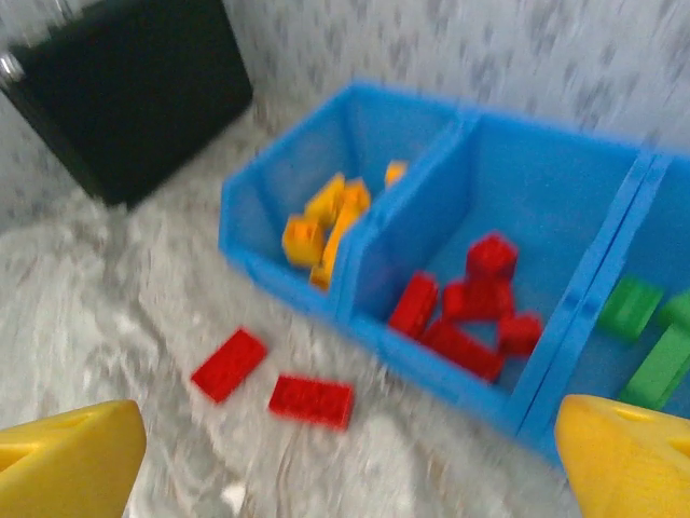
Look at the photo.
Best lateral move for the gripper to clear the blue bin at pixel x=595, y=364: left.
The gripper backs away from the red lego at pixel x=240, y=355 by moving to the right.
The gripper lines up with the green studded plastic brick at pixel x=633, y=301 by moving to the right.
